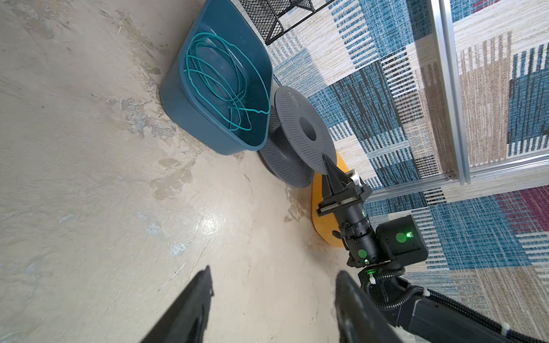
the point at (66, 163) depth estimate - 19.6 centimetres.
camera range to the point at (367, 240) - 41.3 centimetres.
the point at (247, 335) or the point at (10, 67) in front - The point at (10, 67).
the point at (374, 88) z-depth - 63.2 centimetres.
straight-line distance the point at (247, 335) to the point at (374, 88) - 62.7 centimetres.
